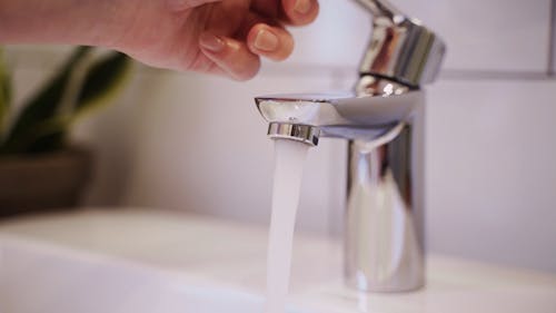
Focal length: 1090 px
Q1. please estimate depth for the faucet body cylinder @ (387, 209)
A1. Roughly 61.6cm

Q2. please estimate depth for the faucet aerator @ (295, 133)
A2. Roughly 55.6cm

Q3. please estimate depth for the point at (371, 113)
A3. Roughly 58.5cm

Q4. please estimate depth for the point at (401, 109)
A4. Roughly 59.9cm

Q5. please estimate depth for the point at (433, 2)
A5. Roughly 69.0cm

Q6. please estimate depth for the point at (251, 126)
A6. Roughly 79.5cm

